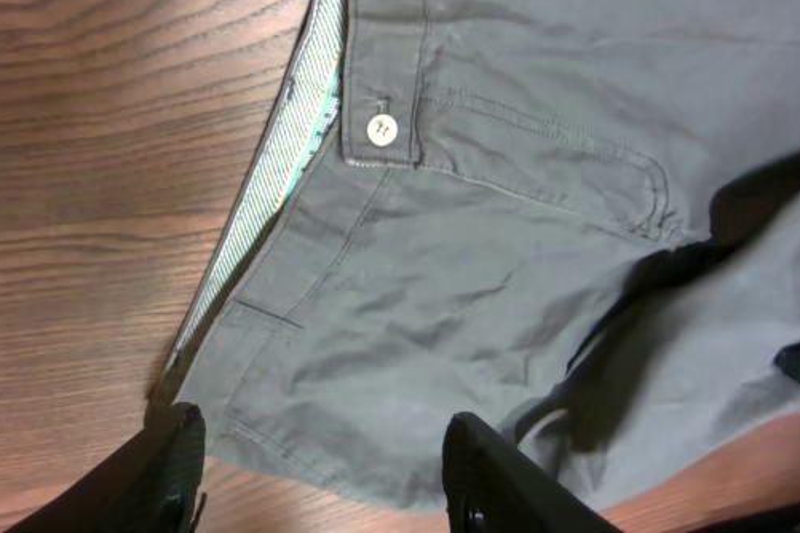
**Question:** Is the pale button higher or lower than the gripper's aim point in the wrist camera, and by what distance? Round it. Say it as you would aloud.
**Answer:** one centimetre up

**Question:** What's the distance from my viewpoint to the grey-olive shorts seen at (529, 268)? Round it. Say it as you would aloud.
**Answer:** thirty-two centimetres

**Question:** Give the depth of the pale button relative to the camera. Round it. Say it as you would aloud.
**Answer:** twenty-seven centimetres

**Question:** For alignment with the pale button, is a left correction of the hand required?
**Answer:** nope

**Question:** Would you say the grey-olive shorts seen at (529, 268) is left or right of the gripper?
**Answer:** right

